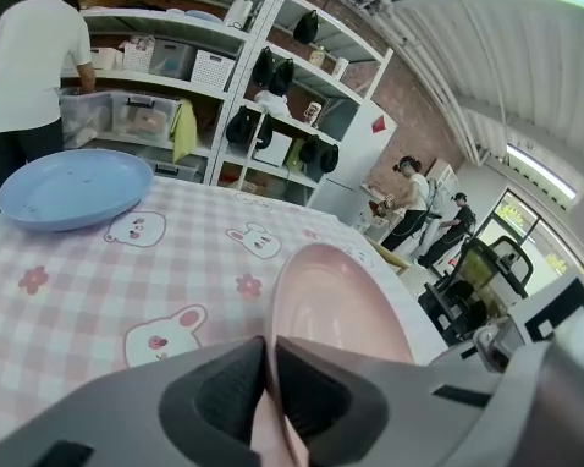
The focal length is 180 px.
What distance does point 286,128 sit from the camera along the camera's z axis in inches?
59.73

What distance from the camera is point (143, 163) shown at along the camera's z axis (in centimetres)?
26.1

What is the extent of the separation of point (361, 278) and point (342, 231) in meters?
0.303

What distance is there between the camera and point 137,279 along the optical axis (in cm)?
14.5

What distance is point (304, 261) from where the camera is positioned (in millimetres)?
178

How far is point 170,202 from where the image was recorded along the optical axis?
267mm

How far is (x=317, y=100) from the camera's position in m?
1.789

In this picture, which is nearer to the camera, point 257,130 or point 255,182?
point 257,130

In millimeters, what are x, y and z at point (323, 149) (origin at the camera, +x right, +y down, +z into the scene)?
(278, -716, 1530)

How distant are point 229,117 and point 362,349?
4.654 feet

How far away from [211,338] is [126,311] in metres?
0.085

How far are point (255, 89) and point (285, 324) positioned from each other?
1759 mm

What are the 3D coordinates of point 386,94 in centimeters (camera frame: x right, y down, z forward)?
(127.5, -178.8, 202.1)

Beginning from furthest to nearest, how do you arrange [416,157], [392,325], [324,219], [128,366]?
[416,157] > [324,219] > [392,325] > [128,366]

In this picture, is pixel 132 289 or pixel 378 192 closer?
pixel 132 289

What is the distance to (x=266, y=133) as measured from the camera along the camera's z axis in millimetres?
1238

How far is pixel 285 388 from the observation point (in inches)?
3.27

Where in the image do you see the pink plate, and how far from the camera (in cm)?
(342, 311), 18.8 cm
